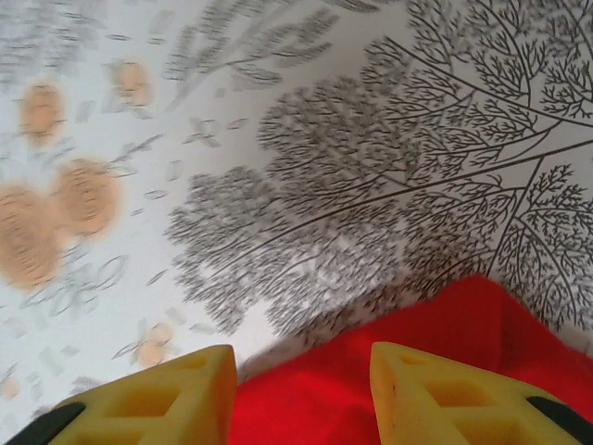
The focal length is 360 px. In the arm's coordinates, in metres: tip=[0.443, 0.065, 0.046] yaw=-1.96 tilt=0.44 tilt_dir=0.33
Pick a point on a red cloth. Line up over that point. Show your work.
Red cloth: at (313, 400)
Where the gripper would land: (328, 317)
Gap right in the image ~ -0.005 m
Gap up in the image ~ -0.028 m
Image right, in the arm's axes = (cos(yaw), sin(yaw)) = (cos(-1.96), sin(-1.96)) = (-0.379, -0.925)
Image up, in the arm's axes = (-sin(yaw), cos(yaw)) = (0.925, -0.379)
Move = gap right * image right + gap up * image up = -0.005 * (-0.379, -0.925) + (-0.028) * (0.925, -0.379) = (-0.024, 0.015) m
Goal = tip + move = (0.443, 0.065) + (-0.024, 0.015) = (0.419, 0.080) m
Distance to move = sqrt((-0.024)**2 + 0.015**2) = 0.028 m
Lined up before the move (within 0.02 m)? 0.028 >= 0.02, so no
